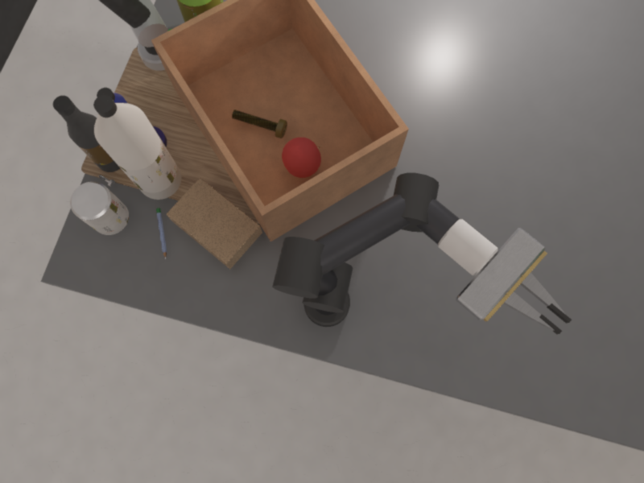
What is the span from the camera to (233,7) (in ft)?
3.563

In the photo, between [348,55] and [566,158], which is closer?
[348,55]

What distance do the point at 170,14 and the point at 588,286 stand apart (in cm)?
104.8

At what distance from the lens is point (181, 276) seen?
3.659 feet

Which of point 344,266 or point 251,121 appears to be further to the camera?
point 251,121

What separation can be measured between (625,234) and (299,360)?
1131 millimetres

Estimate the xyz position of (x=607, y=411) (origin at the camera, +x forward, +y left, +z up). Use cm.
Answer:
(105.0, -52.3, -31.2)

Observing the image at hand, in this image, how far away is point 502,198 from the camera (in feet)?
3.796

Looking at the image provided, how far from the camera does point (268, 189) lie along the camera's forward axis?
3.792 feet

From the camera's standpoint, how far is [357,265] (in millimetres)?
1121

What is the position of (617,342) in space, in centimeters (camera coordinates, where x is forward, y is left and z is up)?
(108.3, -55.9, -19.1)

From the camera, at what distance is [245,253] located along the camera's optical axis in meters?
1.127

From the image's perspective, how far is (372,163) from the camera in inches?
41.89

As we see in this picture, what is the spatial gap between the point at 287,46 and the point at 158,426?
1.302m

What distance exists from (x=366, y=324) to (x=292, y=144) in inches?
14.68

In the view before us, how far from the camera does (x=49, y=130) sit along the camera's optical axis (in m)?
2.162

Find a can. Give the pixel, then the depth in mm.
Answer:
(99, 208), 1036 mm

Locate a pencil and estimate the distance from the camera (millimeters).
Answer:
(161, 232), 1130 millimeters

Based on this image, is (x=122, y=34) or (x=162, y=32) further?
(x=122, y=34)
